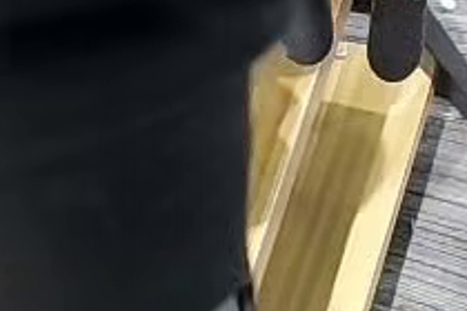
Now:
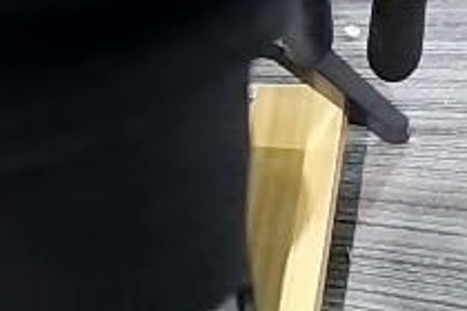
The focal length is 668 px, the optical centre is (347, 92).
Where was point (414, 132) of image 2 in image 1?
out of view
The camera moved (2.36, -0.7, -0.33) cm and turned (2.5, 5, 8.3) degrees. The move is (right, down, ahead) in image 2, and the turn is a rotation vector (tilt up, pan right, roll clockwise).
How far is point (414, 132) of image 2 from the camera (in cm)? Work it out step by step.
Match in image 1: out of view, so can't triangulate
Estimated depth ≈ 62.3 cm
